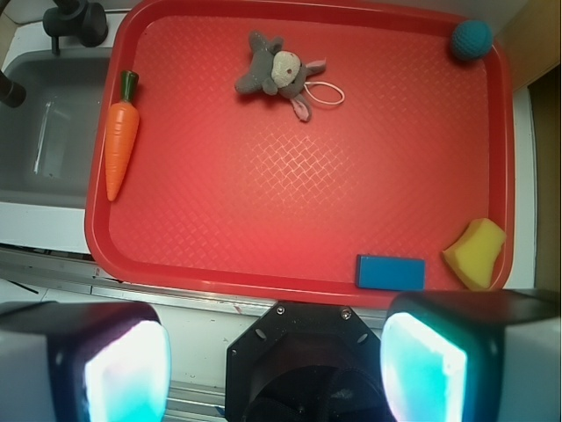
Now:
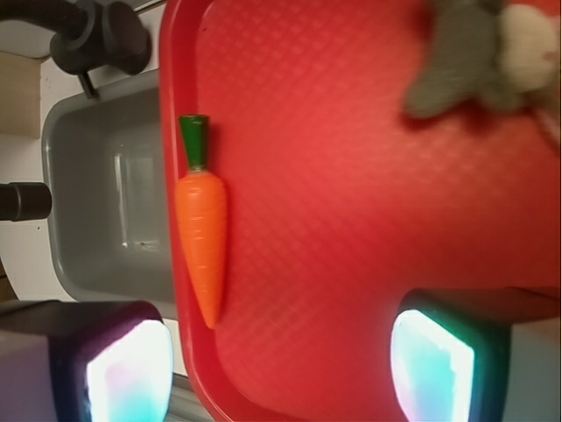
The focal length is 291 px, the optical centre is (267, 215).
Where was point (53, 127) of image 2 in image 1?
[12, 68]
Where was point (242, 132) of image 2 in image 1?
[155, 91]
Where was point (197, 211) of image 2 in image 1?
[120, 120]
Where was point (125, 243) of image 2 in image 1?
[36, 170]
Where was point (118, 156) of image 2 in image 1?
[49, 103]
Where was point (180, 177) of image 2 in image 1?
[114, 103]
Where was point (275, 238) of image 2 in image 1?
[163, 150]
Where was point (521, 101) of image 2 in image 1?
[280, 93]
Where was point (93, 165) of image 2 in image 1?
[31, 104]
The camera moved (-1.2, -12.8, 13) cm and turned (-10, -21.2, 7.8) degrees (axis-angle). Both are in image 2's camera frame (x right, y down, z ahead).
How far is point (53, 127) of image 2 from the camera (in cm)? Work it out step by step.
Same point in image 1: (12, 68)
Lens distortion: too large to triangulate
Estimated depth ≈ 25.6 cm
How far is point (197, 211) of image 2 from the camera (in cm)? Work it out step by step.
Same point in image 1: (120, 120)
Lens distortion: small
With the camera's turn undone = (120, 120) rotated by (10, 21.2, -7.8) degrees = (219, 88)
Disparity in y = 88 - 211 = -123 px
Pixels from centre = 88 - 215 = -127 px
Depth = (focal length * move down - pixels from centre * move ahead) / disparity = (291 * (-12.8) - (-127) * 13) / (-123) = (-3724.8 - (-1651)) / (-123) = -2073.8 / (-123) = 16.9 cm
